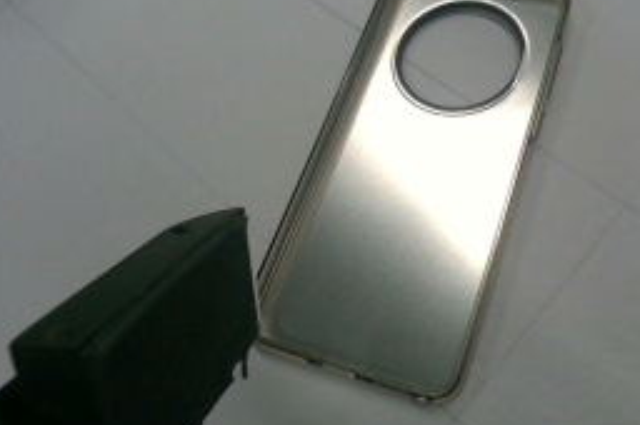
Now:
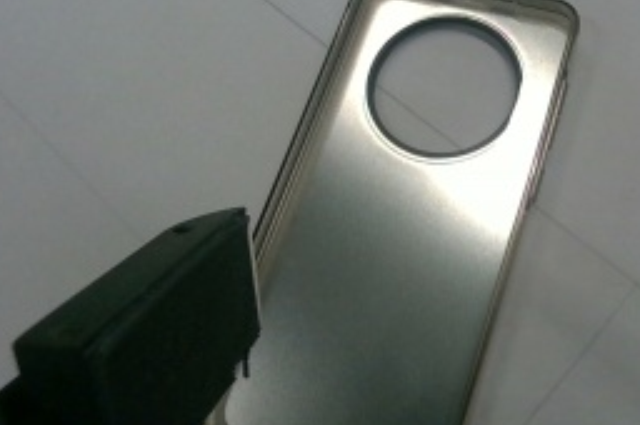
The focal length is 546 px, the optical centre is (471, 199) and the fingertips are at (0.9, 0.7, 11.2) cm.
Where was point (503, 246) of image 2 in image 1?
[509, 182]
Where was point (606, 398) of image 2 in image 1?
[602, 297]
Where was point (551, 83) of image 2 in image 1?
[547, 50]
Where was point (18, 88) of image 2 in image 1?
[107, 74]
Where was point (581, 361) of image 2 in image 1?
[580, 267]
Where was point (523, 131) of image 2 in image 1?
[525, 88]
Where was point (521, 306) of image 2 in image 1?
[528, 224]
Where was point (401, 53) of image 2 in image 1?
[423, 33]
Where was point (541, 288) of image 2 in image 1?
[544, 210]
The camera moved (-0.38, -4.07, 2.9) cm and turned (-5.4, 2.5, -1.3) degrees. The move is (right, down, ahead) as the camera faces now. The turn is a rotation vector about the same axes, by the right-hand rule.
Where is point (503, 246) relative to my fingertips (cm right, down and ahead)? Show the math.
In image 1: (509, 182)
Lens distortion: small
Corrected for the turn = (509, 182) rotated by (5.4, -2.5, 1.3) degrees = (486, 131)
Parallax in y = 131 - 246 = -115 px
Pixels from centre = 131 - 199 = -68 px
Depth = (focal length * move down - pixels from centre * move ahead) / parallax = (546 * (-4.07) - (-68) * 2.9) / (-115) = (-2222.22 - (-197.2)) / (-115) = -2025.02 / (-115) = 17.6 cm
Right of the camera = (x - centre x) * depth / focal length = (503 - 471) * 17.6 / 546 = 1.0 cm
Down from the camera = (y - centre y) * depth / focal length = (246 - 199) * 17.6 / 546 = 1.5 cm
Offset = (right, down, depth) - fingertips = (1.0, 1.5, 17.6) - (0.9, 0.7, 11.2) = (0.1, 0.8, 6.4) cm
Between the fingers? no
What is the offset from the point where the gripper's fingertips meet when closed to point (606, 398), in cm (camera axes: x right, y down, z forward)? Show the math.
In image 1: (602, 297)
Lens distortion: small
Corrected for the turn = (602, 297) rotated by (5.4, -2.5, 1.3) degrees = (574, 247)
Parallax in y = 247 - 398 = -151 px
Pixels from centre = 247 - 199 = 48 px
Depth = (focal length * move down - pixels from centre * move ahead) / parallax = (546 * (-4.07) - 48 * 2.9) / (-151) = (-2222.22 - 139.2) / (-151) = -2361.42 / (-151) = 15.6 cm
Right of the camera = (x - centre x) * depth / focal length = (606 - 471) * 15.6 / 546 = 3.9 cm
Down from the camera = (y - centre y) * depth / focal length = (398 - 199) * 15.6 / 546 = 5.7 cm
Offset = (right, down, depth) - fingertips = (3.9, 5.7, 15.6) - (0.9, 0.7, 11.2) = (3.0, 5.0, 4.4) cm
Between the fingers? no
